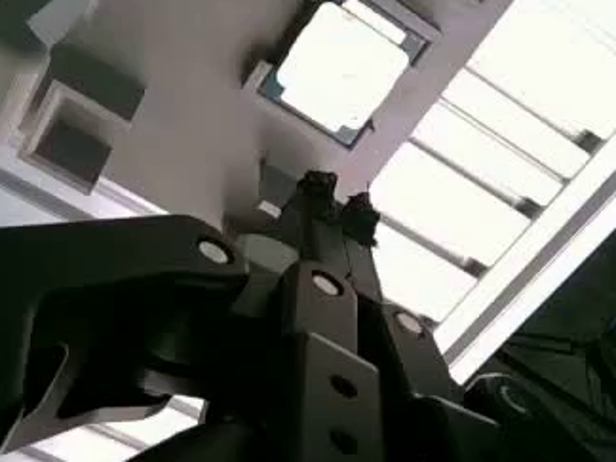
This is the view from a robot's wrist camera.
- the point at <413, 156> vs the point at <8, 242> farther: The point at <413, 156>
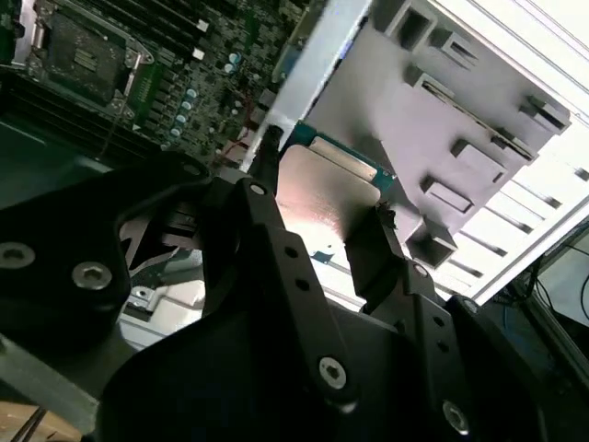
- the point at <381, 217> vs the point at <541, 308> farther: The point at <541, 308>
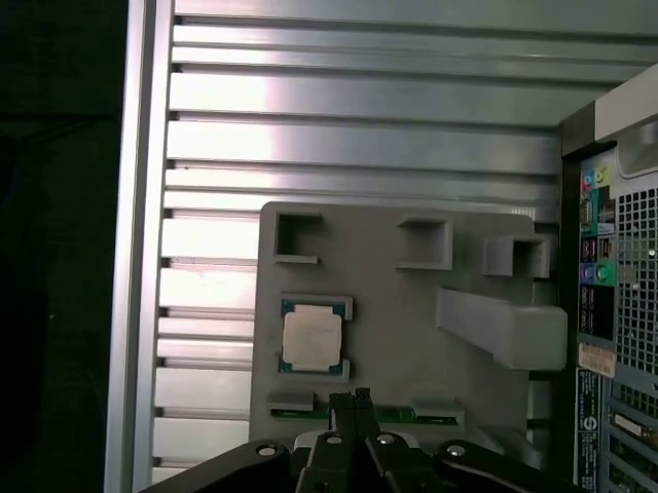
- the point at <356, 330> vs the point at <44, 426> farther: The point at <44, 426>
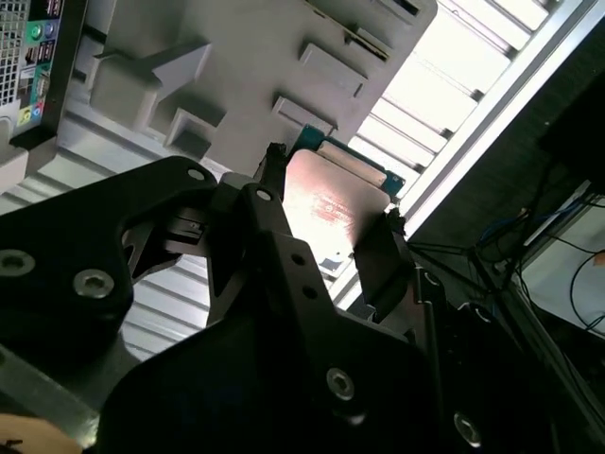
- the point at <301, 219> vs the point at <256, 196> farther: The point at <301, 219>
